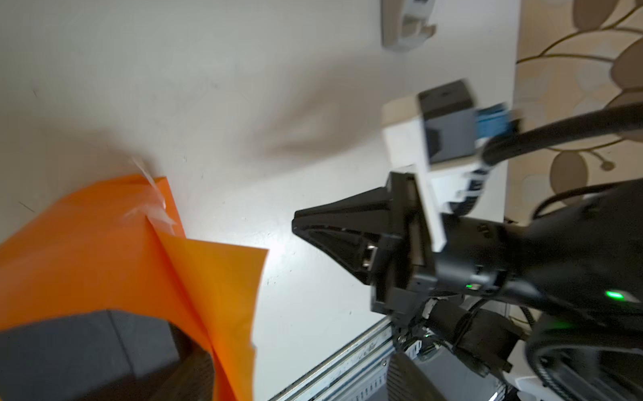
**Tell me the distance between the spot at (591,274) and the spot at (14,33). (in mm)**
390

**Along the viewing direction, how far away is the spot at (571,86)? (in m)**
0.521

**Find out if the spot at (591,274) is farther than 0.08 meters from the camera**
yes

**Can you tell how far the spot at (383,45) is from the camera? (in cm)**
34.7

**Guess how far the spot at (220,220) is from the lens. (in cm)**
27.4

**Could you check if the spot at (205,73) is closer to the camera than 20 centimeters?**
no

